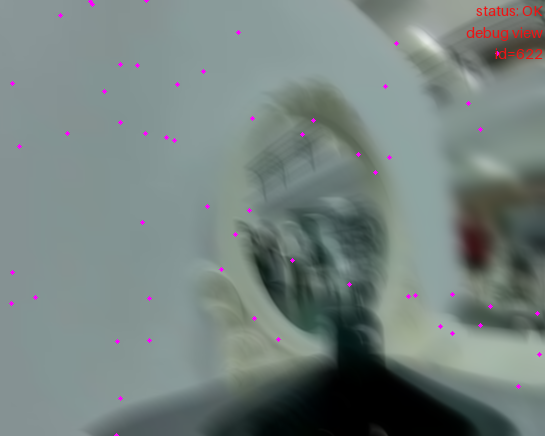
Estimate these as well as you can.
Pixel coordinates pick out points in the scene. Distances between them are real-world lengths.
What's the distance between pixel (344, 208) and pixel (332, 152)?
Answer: Looks like 15.8 centimetres.
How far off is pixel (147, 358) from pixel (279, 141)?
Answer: Somewhere around 51.1 centimetres.
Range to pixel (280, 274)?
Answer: About 46.7 centimetres.
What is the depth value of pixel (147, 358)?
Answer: Pixel (147, 358) sits about 37.4 centimetres away.
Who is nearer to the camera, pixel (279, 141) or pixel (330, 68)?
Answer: Going with pixel (279, 141).
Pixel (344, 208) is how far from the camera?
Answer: Looks like 59.4 centimetres.
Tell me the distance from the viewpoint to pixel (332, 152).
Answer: Looks like 60.7 centimetres.
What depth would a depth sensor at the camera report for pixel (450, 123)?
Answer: Estimated at 230.5 centimetres.
